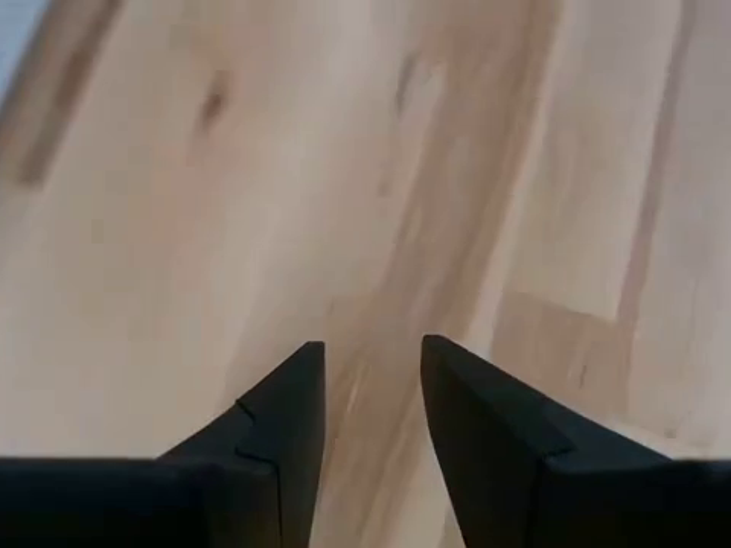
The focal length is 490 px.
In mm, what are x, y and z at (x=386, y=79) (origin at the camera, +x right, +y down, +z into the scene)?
(8, -78, 200)

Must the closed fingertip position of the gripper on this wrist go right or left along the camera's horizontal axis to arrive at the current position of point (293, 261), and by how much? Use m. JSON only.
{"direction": "left", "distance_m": 0.029}

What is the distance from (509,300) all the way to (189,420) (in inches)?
4.93

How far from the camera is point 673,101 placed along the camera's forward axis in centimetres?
21.4

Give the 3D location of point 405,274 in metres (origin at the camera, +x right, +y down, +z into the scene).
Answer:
(0.015, 0.000, 0.187)

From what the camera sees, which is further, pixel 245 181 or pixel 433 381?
pixel 245 181

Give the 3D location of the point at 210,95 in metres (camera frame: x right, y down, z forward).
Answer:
(-0.061, -0.070, 0.190)

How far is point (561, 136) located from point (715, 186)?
66 mm

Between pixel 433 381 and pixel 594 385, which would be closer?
pixel 433 381

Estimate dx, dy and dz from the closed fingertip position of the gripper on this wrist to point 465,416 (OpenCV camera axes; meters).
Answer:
(0.015, 0.003, -0.027)

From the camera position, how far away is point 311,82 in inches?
7.71

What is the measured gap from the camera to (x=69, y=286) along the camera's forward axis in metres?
0.171

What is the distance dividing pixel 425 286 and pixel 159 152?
0.372ft

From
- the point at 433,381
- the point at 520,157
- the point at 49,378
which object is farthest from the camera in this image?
the point at 520,157

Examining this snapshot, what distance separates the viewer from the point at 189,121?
18.7cm

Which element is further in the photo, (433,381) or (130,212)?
(130,212)

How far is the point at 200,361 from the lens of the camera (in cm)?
17.2

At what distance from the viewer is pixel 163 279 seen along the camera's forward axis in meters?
0.176

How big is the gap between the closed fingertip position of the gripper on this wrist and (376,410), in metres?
0.074

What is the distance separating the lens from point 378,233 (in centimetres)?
18.9

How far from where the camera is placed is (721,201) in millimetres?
209

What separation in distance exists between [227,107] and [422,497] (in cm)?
16.2

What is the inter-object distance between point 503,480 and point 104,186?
171 millimetres

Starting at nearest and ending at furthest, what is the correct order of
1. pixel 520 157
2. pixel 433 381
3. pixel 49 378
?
pixel 433 381 < pixel 49 378 < pixel 520 157

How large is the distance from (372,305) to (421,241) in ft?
0.102

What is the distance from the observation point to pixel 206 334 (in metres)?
0.174

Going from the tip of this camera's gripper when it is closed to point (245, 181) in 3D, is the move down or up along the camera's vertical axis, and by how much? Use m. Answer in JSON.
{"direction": "up", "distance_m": 0.055}
